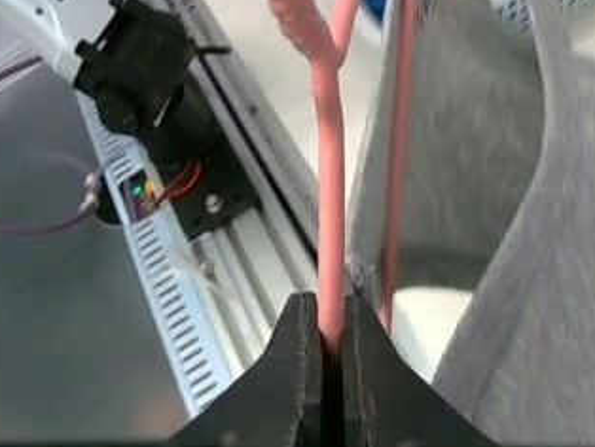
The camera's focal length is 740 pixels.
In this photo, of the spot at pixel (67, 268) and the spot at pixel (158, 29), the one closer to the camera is the spot at pixel (158, 29).
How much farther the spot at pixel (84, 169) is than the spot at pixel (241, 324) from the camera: 16 centimetres.
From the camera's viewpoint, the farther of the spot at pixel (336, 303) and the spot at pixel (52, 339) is the spot at pixel (52, 339).
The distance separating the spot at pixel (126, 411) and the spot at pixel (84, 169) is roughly 26 centimetres.
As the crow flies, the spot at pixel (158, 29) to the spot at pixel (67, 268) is 23 centimetres.
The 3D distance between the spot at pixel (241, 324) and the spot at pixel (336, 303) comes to 44 centimetres.
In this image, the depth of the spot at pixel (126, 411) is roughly 56 centimetres.
